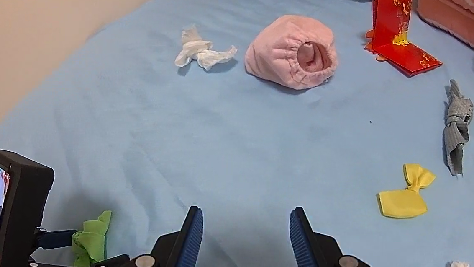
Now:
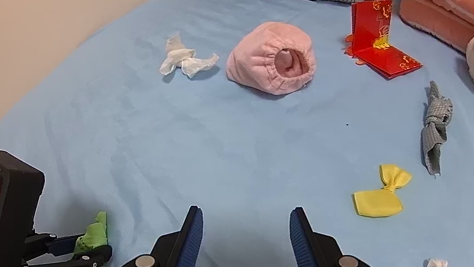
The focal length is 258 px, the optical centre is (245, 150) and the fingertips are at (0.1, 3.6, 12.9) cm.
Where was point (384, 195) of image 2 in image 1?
[408, 195]
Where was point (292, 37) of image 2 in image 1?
[315, 30]
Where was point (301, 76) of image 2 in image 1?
[323, 70]
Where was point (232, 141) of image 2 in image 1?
[253, 137]
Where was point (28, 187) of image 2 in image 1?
[38, 183]
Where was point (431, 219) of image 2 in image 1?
[453, 220]
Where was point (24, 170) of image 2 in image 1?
[35, 166]
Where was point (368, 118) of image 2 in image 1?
[391, 116]
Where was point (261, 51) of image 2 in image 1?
[283, 44]
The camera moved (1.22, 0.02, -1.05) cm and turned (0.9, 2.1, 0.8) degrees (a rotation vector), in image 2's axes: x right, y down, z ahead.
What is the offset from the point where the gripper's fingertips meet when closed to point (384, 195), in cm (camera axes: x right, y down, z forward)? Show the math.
In image 1: (408, 195)
Lens distortion: too large to triangulate
Depth ≈ 21.7 cm
Right of the camera ≈ 13.1 cm
Down from the camera ≈ 4.3 cm
From the fingertips = (right, down, depth) - fingertips = (13.1, 4.3, 21.7) - (0.1, 3.6, 12.9) = (13.0, 0.7, 8.8) cm
Between the fingers? no
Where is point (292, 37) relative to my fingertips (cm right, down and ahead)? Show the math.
In image 1: (315, 30)
Lens distortion: too large to triangulate
Depth ≈ 28.4 cm
Right of the camera ≈ 5.6 cm
Down from the camera ≈ -13.5 cm
From the fingertips = (right, down, depth) - fingertips = (5.6, -13.5, 28.4) - (0.1, 3.6, 12.9) = (5.5, -17.1, 15.5) cm
Between the fingers? no
